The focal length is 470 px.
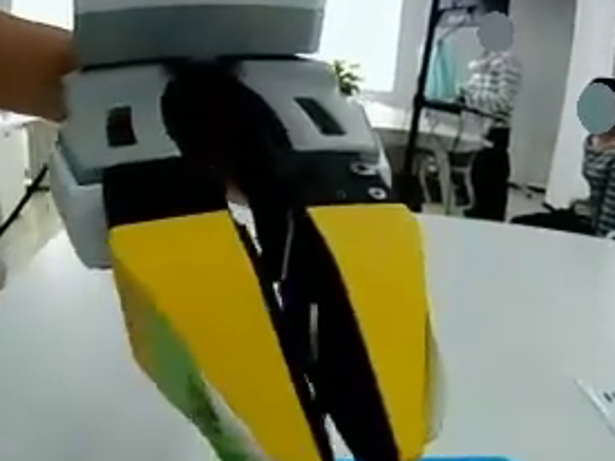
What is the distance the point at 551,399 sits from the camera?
324mm

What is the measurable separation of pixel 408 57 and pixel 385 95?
422 millimetres

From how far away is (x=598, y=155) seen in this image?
174.3cm

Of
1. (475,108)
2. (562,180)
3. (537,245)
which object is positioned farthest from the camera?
(562,180)

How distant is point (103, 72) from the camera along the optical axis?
127 millimetres

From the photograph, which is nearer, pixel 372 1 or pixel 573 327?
pixel 573 327

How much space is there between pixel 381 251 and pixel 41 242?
9.993 feet

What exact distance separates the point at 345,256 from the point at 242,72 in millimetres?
81

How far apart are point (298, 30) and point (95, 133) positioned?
2.84 inches

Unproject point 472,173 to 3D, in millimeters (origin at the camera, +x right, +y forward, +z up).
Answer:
(841, 2352, 326)

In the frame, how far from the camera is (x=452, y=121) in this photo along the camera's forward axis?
2.055 m

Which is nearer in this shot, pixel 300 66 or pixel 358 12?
pixel 300 66

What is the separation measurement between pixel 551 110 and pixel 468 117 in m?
2.612

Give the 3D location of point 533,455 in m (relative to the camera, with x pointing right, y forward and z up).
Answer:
(0.152, 0.263, -0.143)

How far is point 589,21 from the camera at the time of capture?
3.427 meters

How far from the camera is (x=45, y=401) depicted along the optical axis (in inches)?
11.35

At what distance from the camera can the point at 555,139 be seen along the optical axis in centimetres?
409.2

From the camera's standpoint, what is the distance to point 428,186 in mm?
2339

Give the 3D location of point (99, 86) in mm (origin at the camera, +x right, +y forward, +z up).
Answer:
(-57, 120, 43)

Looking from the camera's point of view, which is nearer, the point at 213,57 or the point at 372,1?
the point at 213,57

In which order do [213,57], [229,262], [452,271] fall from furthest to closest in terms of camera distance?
[452,271]
[213,57]
[229,262]

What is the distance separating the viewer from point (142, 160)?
92 mm

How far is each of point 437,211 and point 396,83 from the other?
217.8 centimetres
